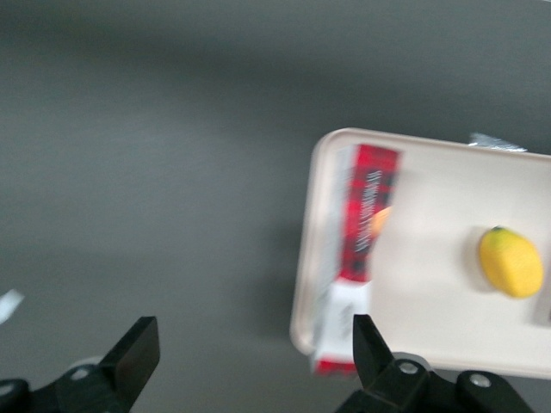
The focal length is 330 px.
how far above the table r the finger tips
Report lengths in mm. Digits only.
228

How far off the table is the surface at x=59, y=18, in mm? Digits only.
0

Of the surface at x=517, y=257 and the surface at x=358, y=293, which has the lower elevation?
surface at x=517, y=257

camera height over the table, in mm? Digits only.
386

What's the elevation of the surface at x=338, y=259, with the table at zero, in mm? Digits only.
100

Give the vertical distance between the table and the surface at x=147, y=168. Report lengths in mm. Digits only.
0

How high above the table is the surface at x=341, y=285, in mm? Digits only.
104

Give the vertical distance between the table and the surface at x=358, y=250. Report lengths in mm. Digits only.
105

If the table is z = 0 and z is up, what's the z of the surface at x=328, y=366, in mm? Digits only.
105

